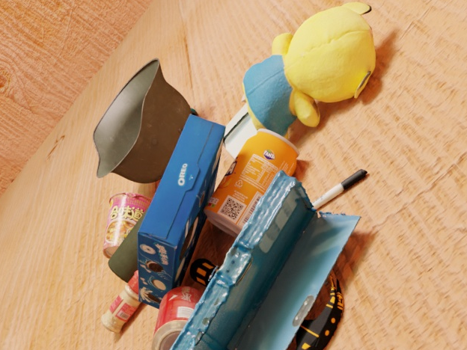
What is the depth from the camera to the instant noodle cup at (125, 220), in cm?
126.7
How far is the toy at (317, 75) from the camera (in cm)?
95.7
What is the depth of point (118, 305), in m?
1.104
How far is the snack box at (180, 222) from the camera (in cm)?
96.8
